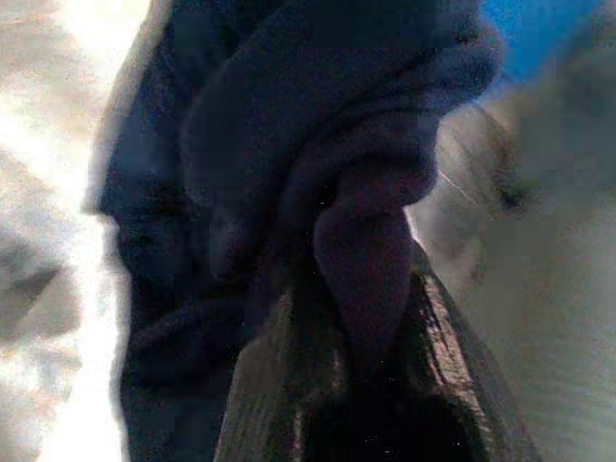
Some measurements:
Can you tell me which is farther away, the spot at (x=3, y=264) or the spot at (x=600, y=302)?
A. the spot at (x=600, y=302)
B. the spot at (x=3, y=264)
B
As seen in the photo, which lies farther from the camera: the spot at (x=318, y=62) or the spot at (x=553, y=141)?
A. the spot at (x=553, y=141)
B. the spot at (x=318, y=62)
A
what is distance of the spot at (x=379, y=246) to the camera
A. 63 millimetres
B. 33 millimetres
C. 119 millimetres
A
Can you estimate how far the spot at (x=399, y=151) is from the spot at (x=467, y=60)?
18 millimetres
